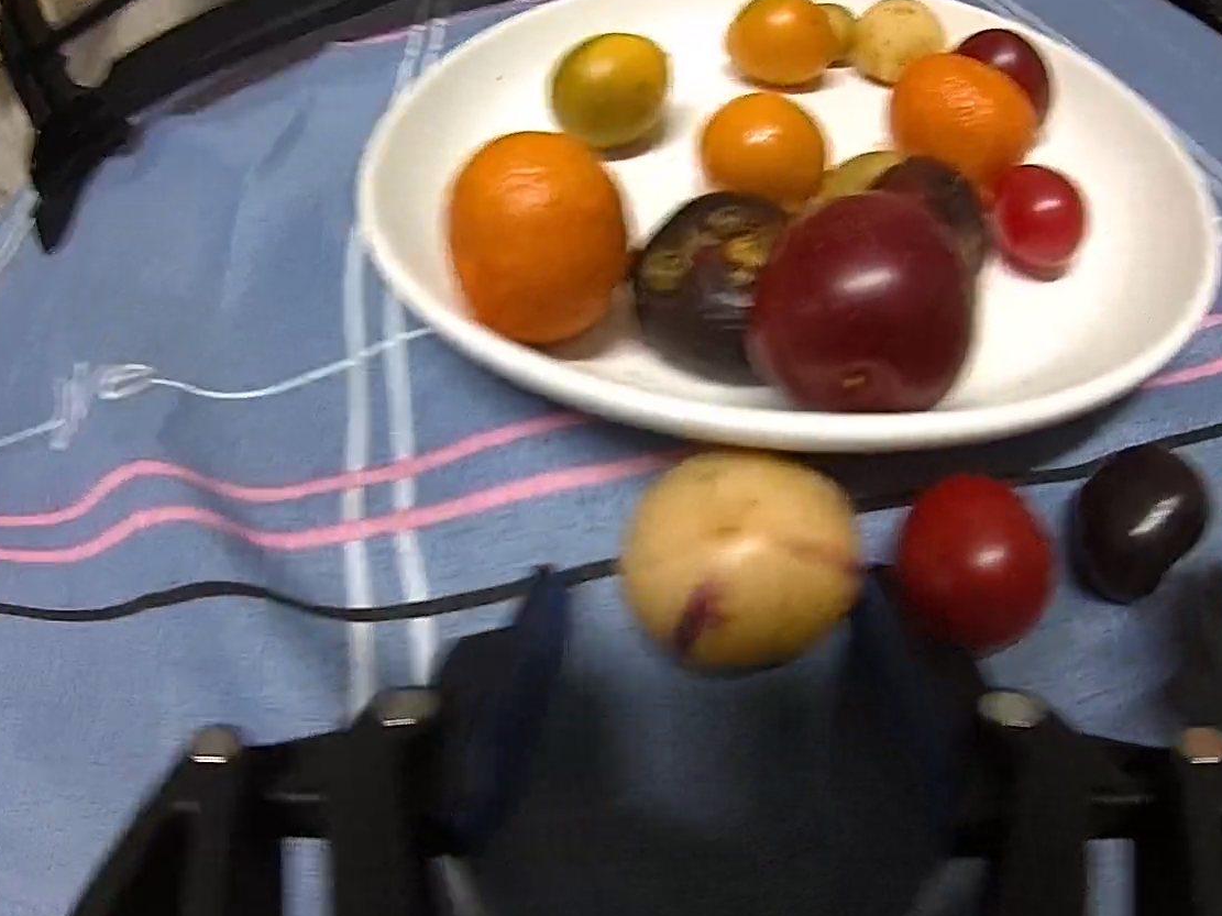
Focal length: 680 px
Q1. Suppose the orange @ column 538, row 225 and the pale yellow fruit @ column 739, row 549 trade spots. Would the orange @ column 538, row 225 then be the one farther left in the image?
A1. no

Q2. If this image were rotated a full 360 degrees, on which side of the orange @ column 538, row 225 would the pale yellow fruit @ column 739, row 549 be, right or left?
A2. right

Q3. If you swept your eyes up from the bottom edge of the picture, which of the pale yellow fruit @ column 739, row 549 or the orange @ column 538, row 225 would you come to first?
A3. the pale yellow fruit

